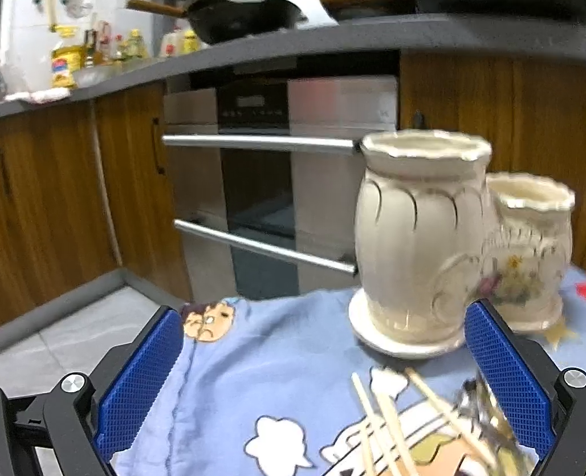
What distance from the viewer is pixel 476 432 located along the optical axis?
0.558ft

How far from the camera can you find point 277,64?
0.718 meters

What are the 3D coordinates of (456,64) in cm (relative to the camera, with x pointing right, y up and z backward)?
(22.4, 23.9, -40.7)

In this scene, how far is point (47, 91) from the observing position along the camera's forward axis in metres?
0.862

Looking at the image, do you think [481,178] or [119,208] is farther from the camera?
[119,208]

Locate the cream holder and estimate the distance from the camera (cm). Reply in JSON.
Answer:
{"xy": [419, 243], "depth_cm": 19.0}

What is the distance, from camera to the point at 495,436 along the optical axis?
0.162 m

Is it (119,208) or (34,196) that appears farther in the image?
(119,208)

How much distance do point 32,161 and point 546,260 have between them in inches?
50.32

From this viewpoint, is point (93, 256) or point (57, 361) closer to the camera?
point (57, 361)

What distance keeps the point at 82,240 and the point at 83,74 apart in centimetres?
65.1

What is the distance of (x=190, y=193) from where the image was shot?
84.3 cm

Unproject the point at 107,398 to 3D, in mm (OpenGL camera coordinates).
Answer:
(-46, -40, -71)

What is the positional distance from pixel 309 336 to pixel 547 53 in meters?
0.432

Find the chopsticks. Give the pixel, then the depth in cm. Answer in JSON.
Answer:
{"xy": [410, 464], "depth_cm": 15.7}

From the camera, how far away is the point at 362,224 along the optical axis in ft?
0.718

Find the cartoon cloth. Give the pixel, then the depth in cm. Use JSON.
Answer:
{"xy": [234, 378], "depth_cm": 22.8}

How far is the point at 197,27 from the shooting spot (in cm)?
87.3

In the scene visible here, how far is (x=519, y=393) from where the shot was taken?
0.069 m

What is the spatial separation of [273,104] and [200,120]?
0.212 metres
